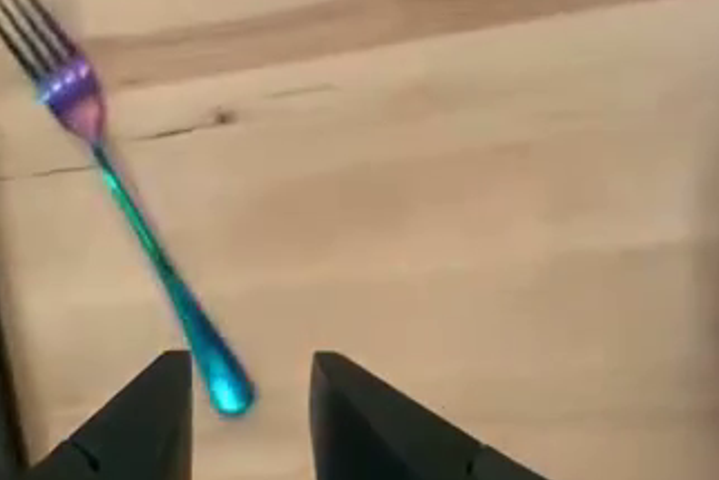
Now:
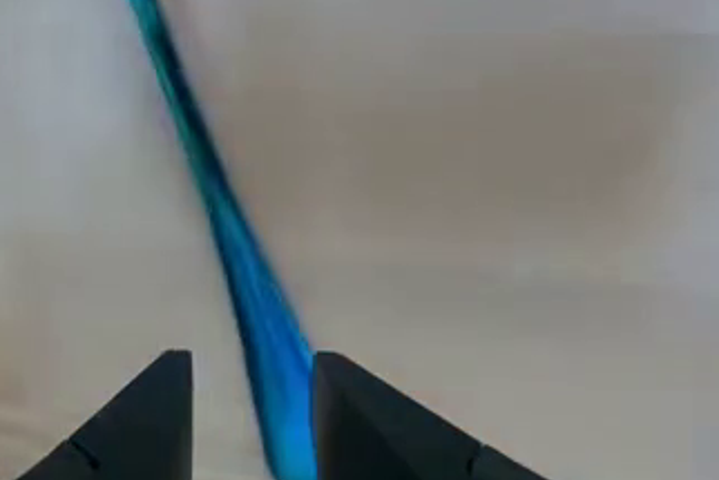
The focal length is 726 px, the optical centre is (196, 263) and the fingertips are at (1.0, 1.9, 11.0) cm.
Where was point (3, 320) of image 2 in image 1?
[70, 356]
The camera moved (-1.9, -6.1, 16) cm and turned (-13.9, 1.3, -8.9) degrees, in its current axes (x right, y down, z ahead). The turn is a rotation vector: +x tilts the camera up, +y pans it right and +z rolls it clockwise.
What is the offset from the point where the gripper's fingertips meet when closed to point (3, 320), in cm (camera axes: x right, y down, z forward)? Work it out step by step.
In image 1: (70, 356)
Lens distortion: small
Corrected for the turn = (70, 356) rotated by (13.9, -1.3, 8.9) degrees = (54, 158)
Disparity in y = 158 - 320 = -162 px
Pixels from centre = 158 - 263 = -105 px
Depth = (focal length · move down - pixels from centre · move ahead) / disparity = (726 · (-6.1) - (-105) · 16) / (-162) = (-4428.6 - (-1680)) / (-162) = -2748.6 / (-162) = 17.0 cm
Right of the camera = (x - centre x) · depth / focal length = (3 - 196) · 17.0 / 726 = -4.5 cm
Down from the camera = (y - centre y) · depth / focal length = (320 - 263) · 17.0 / 726 = 1.3 cm
From the fingertips = (right, down, depth) - fingertips = (-4.5, 1.3, 17.0) - (1.0, 1.9, 11.0) = (-5.5, -0.6, 6.0) cm
Would the fingertips close on that exact spot? no
